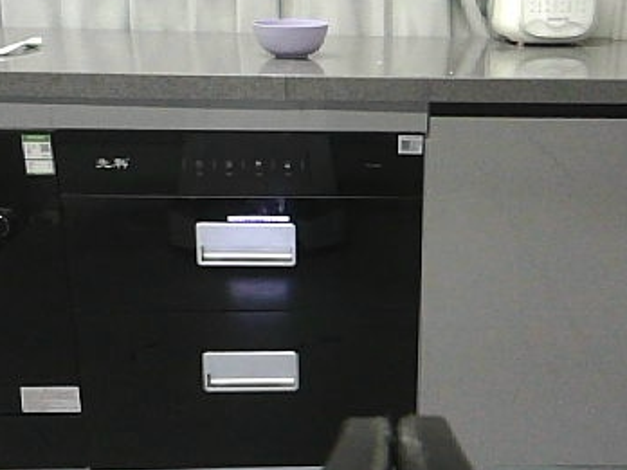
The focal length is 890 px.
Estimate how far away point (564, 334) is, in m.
1.56
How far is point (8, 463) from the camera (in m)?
1.61
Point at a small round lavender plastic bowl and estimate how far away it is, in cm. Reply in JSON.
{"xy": [287, 36], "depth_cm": 151.6}
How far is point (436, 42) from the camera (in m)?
1.84
